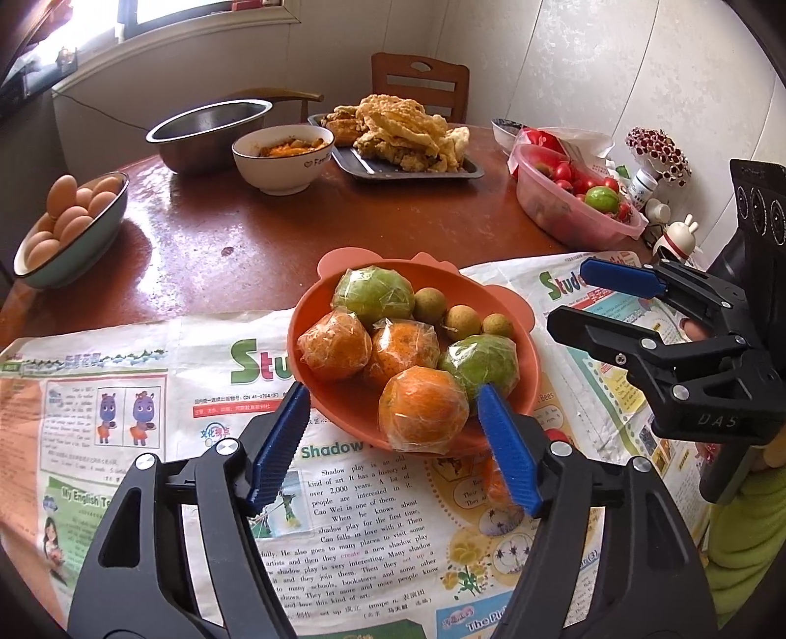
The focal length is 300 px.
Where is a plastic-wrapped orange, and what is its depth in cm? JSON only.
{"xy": [337, 347], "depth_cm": 15.0}
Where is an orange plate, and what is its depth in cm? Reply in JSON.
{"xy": [348, 402], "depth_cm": 16.1}
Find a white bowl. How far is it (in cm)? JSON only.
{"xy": [276, 176], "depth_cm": 26.3}
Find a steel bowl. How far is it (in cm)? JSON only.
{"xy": [195, 143], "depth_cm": 25.8}
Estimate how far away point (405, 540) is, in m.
0.13
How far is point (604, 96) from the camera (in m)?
0.54
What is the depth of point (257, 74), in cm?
72.7
